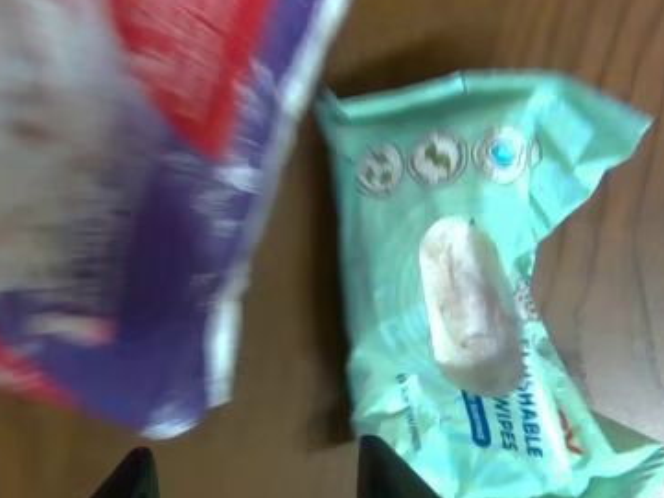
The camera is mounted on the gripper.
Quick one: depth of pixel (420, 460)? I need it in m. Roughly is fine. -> I'd estimate 0.16m.
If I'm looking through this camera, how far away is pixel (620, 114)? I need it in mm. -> Pixel (620, 114) sits about 142mm away.
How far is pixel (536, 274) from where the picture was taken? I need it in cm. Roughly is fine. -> 19cm from the camera.
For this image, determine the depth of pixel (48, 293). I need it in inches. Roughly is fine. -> I'd say 5in.
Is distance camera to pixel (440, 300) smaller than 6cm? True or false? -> False
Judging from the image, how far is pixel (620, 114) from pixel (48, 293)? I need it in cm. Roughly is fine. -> It comes to 13cm.
